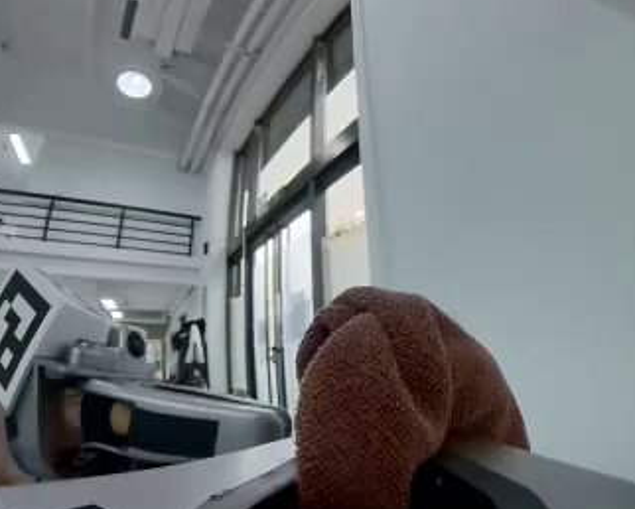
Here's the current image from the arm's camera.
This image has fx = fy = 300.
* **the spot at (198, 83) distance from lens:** 4.2m
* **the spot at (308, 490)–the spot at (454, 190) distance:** 1.1m
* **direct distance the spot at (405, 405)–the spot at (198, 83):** 5.3m
